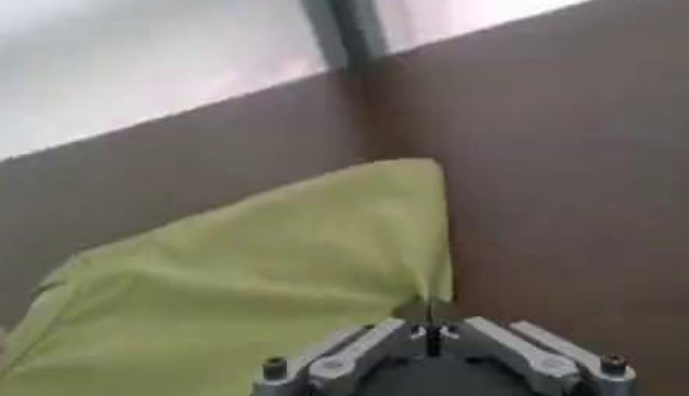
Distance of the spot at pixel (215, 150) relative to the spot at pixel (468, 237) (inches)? 12.8
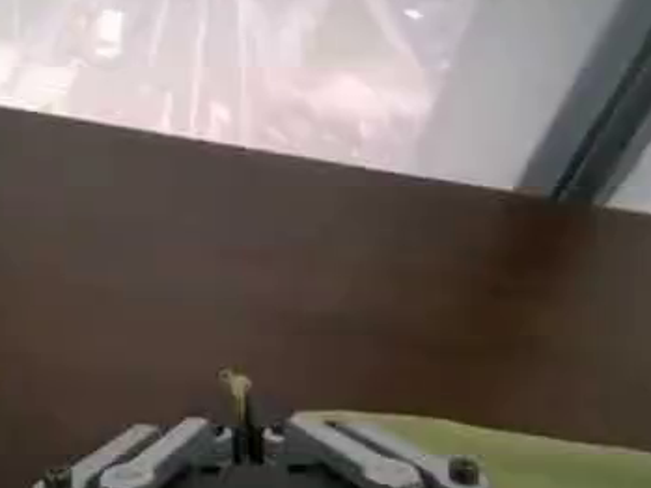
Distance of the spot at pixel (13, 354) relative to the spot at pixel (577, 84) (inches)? 21.1
